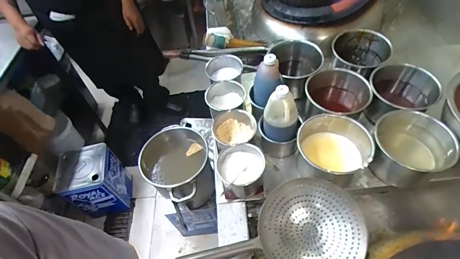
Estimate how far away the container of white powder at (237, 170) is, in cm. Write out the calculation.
Endpoints: (241, 143), (241, 198)
Physical span ≈ 15.0 cm
Span in the image = 198 − 143 = 55 px
Focal length ≈ 270 px
Distance from the camera = focal length × physical span / span in the image = 270 × 15.0 / 55 = 73.6 cm
